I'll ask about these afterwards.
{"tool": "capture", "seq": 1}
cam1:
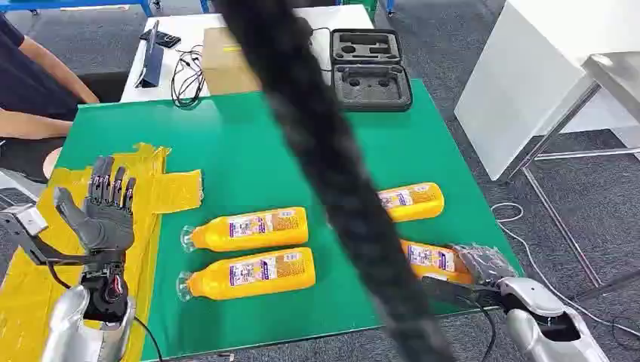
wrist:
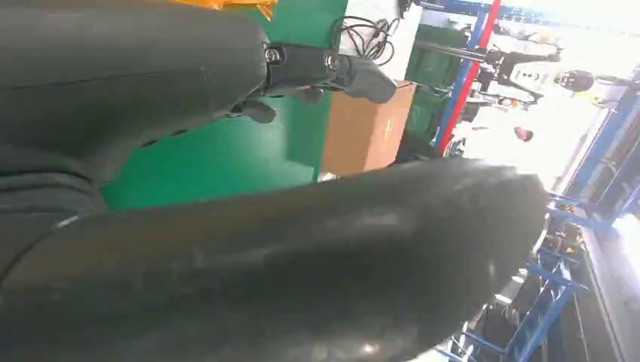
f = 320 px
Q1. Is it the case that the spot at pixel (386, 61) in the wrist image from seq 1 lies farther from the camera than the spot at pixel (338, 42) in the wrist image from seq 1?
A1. yes

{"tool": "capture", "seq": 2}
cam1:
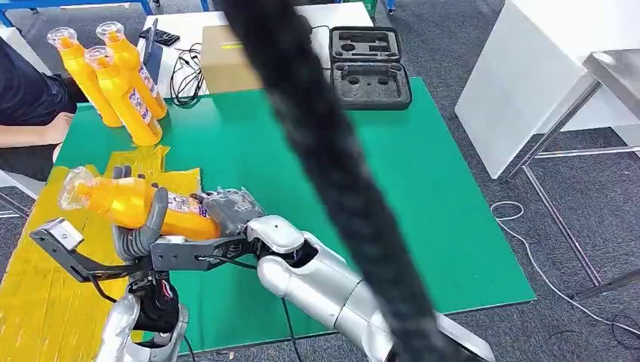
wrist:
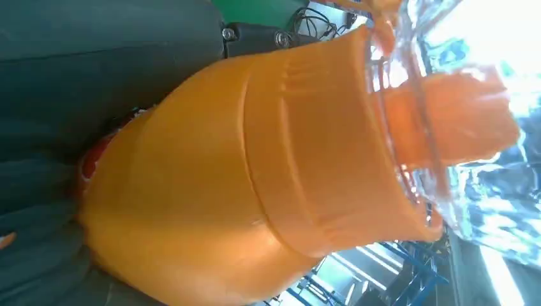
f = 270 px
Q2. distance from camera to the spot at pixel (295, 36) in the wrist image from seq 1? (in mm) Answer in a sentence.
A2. The distance from the camera to the spot at pixel (295, 36) in the wrist image from seq 1 is 518 millimetres.

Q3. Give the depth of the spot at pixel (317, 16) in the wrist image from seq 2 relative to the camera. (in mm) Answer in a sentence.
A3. Along the camera's viewing axis, the spot at pixel (317, 16) in the wrist image from seq 2 is 681 millimetres out.

